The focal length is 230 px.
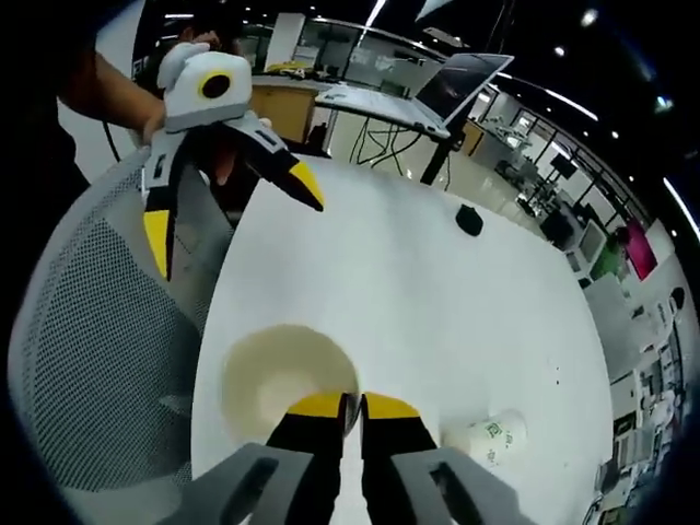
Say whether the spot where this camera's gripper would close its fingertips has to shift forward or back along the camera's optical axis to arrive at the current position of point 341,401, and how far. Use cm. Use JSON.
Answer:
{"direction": "back", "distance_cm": 3.3}

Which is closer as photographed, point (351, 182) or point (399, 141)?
point (351, 182)

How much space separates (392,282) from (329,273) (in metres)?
0.085

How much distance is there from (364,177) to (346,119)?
3.343 metres

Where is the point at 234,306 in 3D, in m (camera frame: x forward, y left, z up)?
(0.228, 0.126, -0.027)

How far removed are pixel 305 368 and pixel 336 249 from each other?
213 millimetres

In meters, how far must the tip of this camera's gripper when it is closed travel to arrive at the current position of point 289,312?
0.142

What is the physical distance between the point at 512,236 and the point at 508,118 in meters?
5.770

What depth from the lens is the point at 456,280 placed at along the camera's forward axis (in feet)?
1.158

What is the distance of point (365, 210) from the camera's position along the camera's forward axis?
38.2cm

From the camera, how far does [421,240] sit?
0.382 meters

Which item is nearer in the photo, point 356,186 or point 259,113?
point 356,186

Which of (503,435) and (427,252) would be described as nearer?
(503,435)

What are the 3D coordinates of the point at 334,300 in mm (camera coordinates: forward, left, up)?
(269, 19, -21)

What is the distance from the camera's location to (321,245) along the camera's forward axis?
0.310 m

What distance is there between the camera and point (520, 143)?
3186 mm

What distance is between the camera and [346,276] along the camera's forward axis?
29.3 cm

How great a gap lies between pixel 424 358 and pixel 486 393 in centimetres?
11.5

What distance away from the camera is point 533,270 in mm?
486

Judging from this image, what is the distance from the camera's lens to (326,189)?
0.387 meters

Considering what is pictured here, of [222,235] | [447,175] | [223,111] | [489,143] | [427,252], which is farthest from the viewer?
[489,143]

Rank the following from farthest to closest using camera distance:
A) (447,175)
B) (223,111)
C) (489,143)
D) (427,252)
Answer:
(489,143) → (447,175) → (427,252) → (223,111)

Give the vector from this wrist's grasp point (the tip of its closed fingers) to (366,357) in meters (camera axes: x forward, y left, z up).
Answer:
(0.114, -0.006, -0.026)

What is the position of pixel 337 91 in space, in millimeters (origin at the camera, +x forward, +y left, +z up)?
(403, 31, 450)

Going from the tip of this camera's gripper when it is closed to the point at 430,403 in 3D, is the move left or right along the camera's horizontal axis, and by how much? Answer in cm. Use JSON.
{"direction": "right", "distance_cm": 8.0}

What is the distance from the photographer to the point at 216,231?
25.5 centimetres

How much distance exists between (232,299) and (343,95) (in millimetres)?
458
